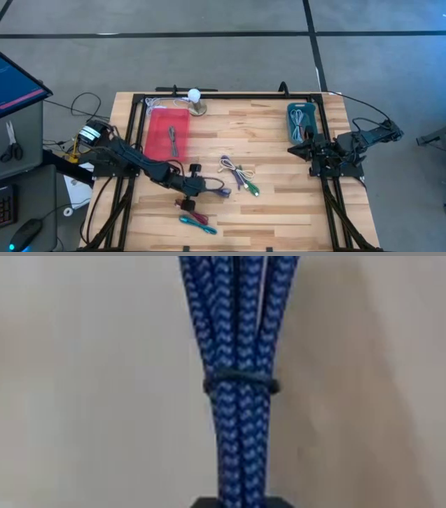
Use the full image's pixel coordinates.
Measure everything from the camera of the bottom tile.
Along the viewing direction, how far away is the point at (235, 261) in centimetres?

11.0 centimeters

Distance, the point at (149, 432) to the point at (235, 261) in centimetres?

5.8 centimeters

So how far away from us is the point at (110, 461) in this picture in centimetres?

14.6 centimeters

